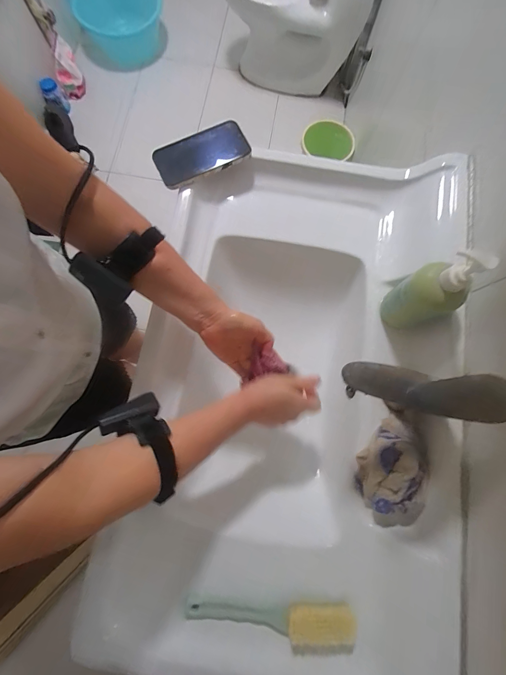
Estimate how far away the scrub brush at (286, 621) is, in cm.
37.5
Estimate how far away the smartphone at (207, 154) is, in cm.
48.7
